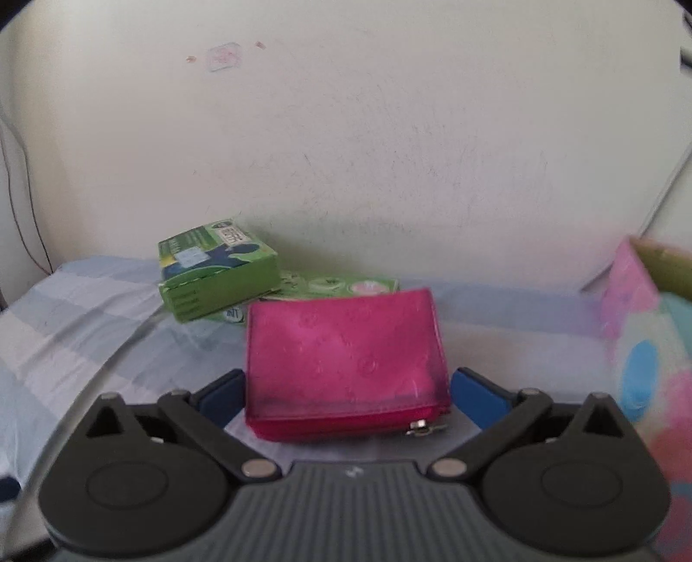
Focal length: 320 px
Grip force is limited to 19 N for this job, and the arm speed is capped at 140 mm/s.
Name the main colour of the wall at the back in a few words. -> Off-white
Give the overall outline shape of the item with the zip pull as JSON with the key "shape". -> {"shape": "roughly rectangular"}
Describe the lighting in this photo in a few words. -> Dim, soft indoor light
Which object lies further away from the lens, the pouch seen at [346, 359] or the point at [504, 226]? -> the point at [504, 226]
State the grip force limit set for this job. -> The grip force limit is 19 N.
